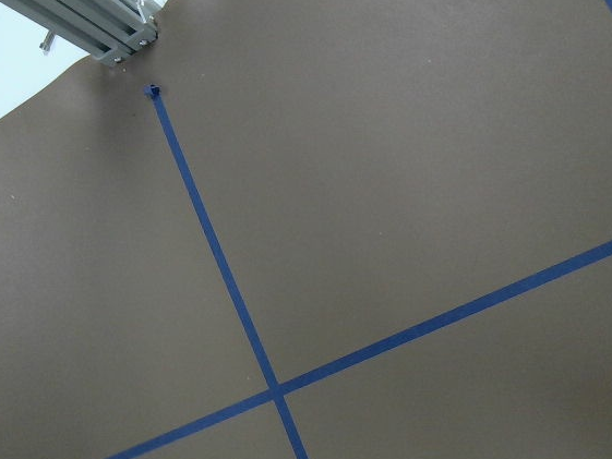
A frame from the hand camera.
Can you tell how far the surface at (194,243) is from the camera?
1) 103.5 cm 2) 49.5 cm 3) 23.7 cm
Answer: 2) 49.5 cm
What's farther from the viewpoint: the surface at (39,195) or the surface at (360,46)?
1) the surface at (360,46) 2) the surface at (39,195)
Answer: 2) the surface at (39,195)
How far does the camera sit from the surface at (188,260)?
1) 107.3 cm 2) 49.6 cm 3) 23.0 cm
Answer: 2) 49.6 cm
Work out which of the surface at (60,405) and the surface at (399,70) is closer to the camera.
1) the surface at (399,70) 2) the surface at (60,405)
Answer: 1) the surface at (399,70)
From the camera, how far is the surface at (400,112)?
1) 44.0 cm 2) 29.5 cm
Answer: 1) 44.0 cm
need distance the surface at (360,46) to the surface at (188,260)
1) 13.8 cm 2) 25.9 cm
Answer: 2) 25.9 cm
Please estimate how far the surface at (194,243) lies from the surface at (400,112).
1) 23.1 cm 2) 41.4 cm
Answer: 1) 23.1 cm
